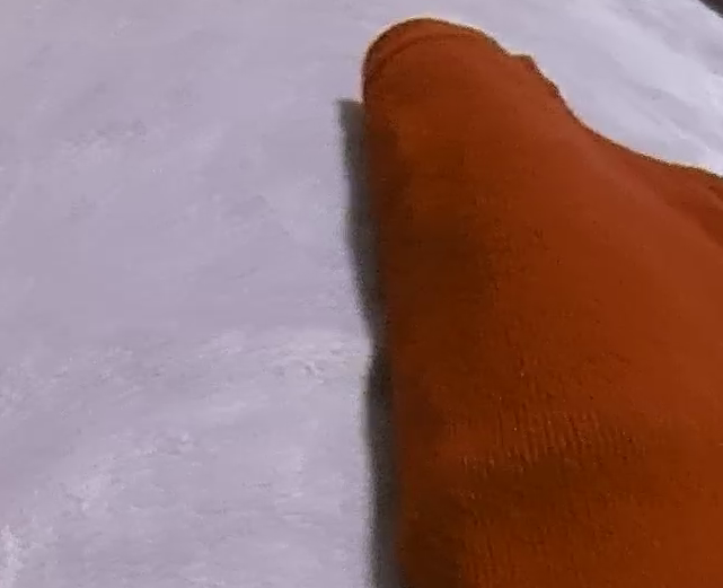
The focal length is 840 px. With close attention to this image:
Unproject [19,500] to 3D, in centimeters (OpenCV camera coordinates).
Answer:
(-7.5, 4.1, 16.8)

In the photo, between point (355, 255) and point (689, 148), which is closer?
point (355, 255)

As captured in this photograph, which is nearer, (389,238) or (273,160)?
(389,238)

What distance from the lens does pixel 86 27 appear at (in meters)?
0.297

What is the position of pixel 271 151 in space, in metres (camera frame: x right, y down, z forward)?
(-0.032, -0.050, 0.288)

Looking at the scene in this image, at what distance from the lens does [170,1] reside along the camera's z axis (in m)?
0.331

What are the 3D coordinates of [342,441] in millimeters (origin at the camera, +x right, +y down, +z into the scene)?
(-5, 38, 216)

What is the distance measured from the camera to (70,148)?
25.1 centimetres

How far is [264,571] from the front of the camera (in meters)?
0.180

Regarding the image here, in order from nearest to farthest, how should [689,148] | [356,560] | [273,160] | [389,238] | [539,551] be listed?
[539,551] < [356,560] < [389,238] < [273,160] < [689,148]

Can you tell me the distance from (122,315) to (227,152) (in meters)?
0.084

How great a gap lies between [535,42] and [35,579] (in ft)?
1.316

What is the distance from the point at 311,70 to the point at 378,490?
19.1cm

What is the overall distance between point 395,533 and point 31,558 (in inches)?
3.52

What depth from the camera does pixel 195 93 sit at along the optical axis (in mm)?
295

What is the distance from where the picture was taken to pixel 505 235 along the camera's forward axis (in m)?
0.201

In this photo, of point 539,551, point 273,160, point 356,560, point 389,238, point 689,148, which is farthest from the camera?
point 689,148

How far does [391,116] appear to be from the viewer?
0.875 feet

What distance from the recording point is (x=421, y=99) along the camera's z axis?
26.1cm

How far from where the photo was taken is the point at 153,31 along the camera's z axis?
1.024ft

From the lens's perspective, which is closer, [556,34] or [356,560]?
[356,560]

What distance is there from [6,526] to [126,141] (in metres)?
0.139

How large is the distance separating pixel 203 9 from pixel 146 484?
224 mm
